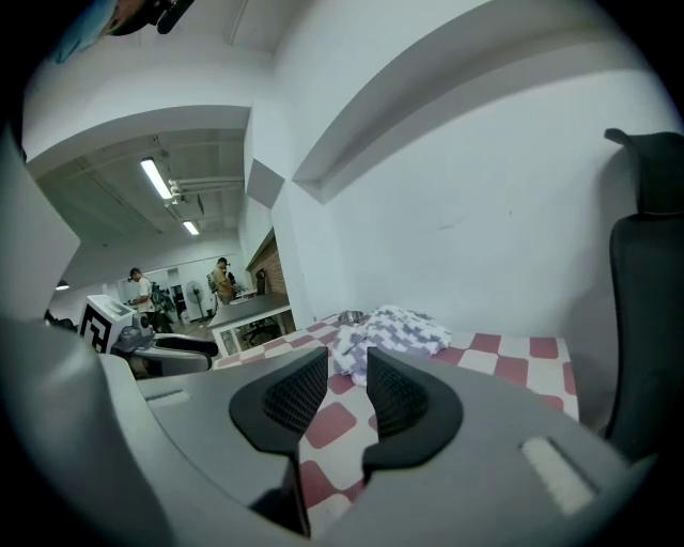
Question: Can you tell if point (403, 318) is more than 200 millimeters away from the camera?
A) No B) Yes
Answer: B) Yes

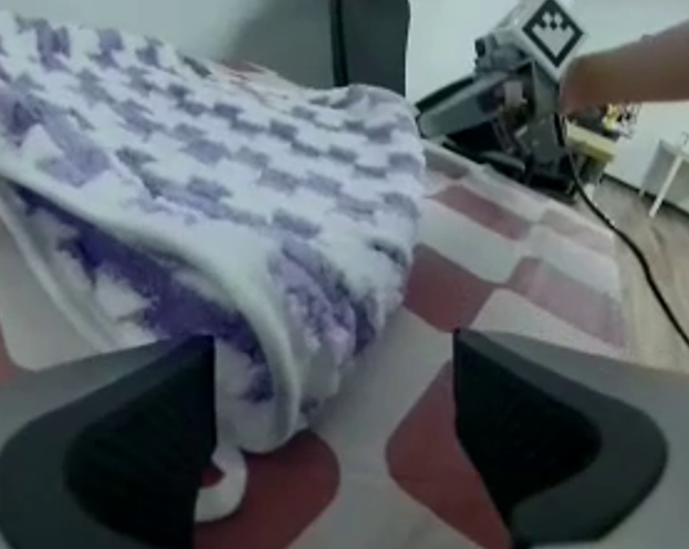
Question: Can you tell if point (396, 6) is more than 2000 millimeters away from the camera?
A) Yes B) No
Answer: B) No

